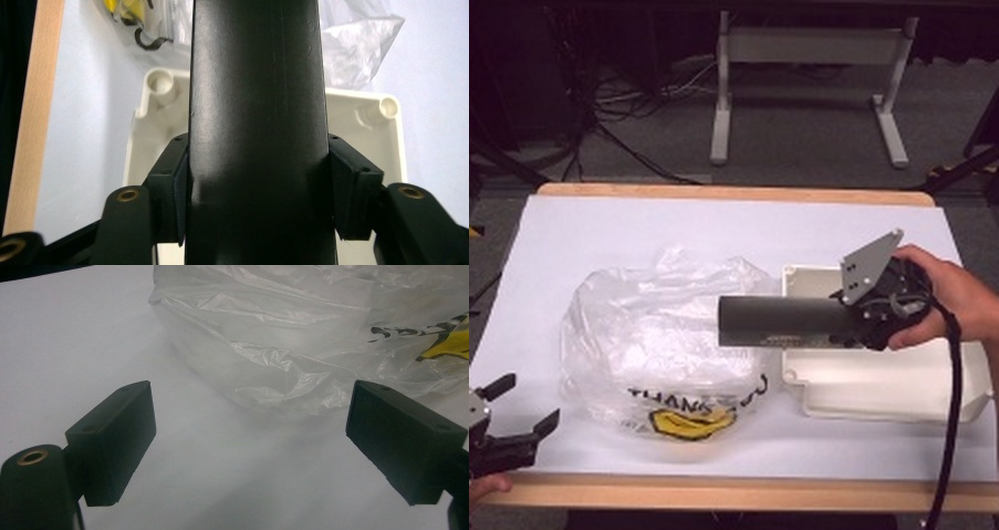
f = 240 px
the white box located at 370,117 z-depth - 19.9 centimeters
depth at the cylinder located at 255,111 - 8.4 centimeters
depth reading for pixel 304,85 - 8.6 centimeters
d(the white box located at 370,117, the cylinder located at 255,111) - 15.7 centimeters
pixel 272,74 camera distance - 8.6 centimeters
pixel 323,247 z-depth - 7.7 centimeters
